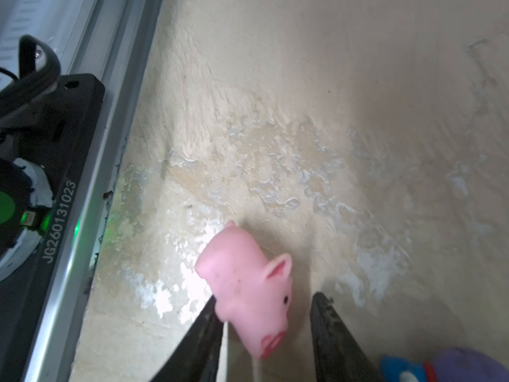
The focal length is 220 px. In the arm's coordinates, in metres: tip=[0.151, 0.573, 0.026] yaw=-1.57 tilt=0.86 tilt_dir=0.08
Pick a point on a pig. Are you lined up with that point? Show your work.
Pig: pixel (250, 281)
Going straight down, the gripper lands at: (265, 308)
Error right in the image ≈ -0.004 m
Error up in the image ≈ 0.010 m
Image right, in the arm's axes = (cos(yaw), sin(yaw)) = (cos(-1.57), sin(-1.57)) = (0.001, -1.000)
Image up, in the arm's axes = (-sin(yaw), cos(yaw)) = (1.000, 0.001)
Move = error right × image right + error up × image up = -0.004 × (0.001, -1.000) + 0.010 × (1.000, 0.001) = (0.010, 0.004) m
New position = tip + move = (0.151, 0.573) + (0.010, 0.004) = (0.161, 0.577) m
Distance to move = √(0.010² + 0.004²) = 0.011 m
Lined up (within 0.02 m)? 0.011 < 0.02, so yes
